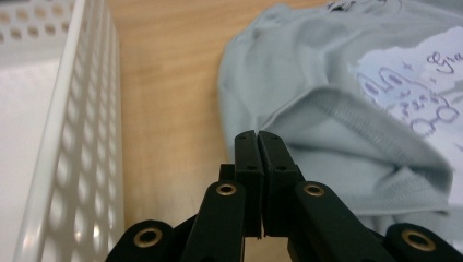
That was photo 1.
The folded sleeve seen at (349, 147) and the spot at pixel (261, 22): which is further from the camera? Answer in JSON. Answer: {"result": "spot at pixel (261, 22)"}
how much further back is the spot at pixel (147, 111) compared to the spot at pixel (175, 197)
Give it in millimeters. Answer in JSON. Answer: {"result_mm": 46}
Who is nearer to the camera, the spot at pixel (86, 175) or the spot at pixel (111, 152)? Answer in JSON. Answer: {"result": "spot at pixel (86, 175)"}
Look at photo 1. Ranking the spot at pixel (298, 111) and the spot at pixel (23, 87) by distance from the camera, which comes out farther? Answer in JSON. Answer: {"result": "spot at pixel (23, 87)"}
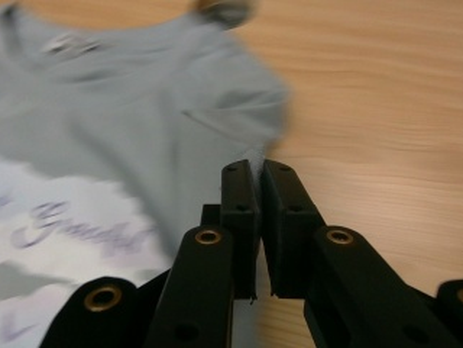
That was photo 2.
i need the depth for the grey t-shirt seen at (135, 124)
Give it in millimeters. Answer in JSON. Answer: {"result_mm": 186}
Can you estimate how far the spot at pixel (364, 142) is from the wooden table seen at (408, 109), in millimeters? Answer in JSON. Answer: {"result_mm": 40}
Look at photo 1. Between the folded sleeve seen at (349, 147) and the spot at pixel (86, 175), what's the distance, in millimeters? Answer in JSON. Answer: {"result_mm": 152}
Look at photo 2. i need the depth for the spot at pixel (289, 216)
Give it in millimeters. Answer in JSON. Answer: {"result_mm": 79}
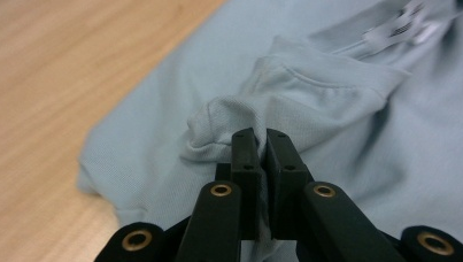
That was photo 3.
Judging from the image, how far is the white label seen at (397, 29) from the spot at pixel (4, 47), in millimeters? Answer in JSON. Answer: {"result_mm": 340}
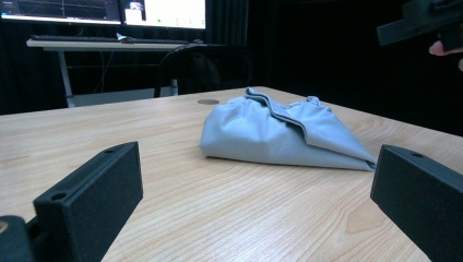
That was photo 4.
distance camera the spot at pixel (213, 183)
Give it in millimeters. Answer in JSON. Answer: {"result_mm": 233}
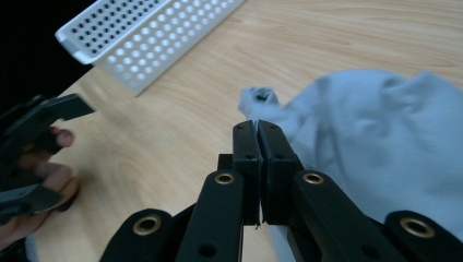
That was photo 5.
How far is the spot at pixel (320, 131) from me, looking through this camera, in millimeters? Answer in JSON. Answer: {"result_mm": 170}
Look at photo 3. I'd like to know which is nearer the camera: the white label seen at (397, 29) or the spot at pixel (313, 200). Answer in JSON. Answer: {"result": "spot at pixel (313, 200)"}
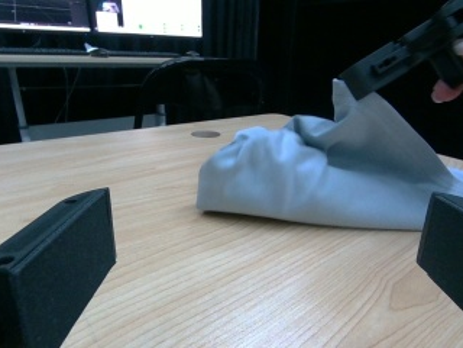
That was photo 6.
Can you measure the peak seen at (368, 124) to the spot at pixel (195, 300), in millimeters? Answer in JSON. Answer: {"result_mm": 192}
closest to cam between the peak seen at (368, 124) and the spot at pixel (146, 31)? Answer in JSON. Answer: {"result": "peak seen at (368, 124)"}
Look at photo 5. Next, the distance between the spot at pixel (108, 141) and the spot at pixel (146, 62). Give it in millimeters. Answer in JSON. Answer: {"result_mm": 124}
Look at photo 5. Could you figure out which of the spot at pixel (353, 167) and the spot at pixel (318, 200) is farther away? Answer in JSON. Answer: {"result": "spot at pixel (353, 167)"}
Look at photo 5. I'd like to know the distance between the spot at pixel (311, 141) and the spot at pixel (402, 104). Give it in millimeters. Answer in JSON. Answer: {"result_mm": 68}
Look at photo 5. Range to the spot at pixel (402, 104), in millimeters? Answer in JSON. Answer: {"result_mm": 162}
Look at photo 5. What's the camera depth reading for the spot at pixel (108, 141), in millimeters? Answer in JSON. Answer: {"result_mm": 326}
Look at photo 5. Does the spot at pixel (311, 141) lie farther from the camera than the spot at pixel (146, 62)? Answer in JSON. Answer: {"result": false}
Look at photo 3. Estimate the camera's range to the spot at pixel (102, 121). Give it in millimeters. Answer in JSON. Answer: {"result_mm": 169}
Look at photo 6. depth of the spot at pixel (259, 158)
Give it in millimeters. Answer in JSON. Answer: {"result_mm": 265}
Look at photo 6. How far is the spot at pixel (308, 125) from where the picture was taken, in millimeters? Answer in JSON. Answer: {"result_mm": 295}
